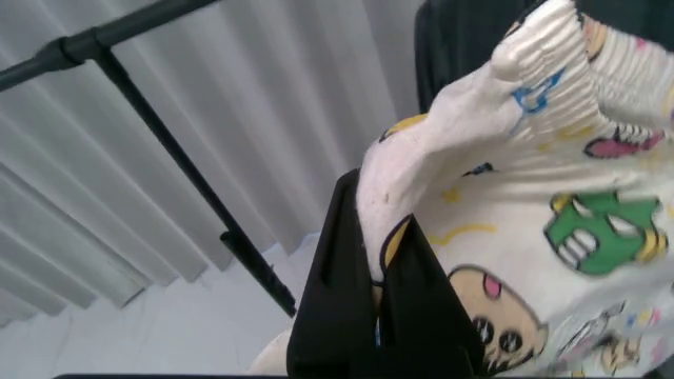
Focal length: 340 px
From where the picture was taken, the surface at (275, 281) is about 786 millimeters away.
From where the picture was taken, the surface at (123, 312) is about 1678 millimeters away.
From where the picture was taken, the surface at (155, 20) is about 399 millimeters away.
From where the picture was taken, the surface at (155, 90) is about 1098 millimeters away.
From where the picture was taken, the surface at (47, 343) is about 1694 millimeters away.
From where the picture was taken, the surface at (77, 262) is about 1556 millimeters away.
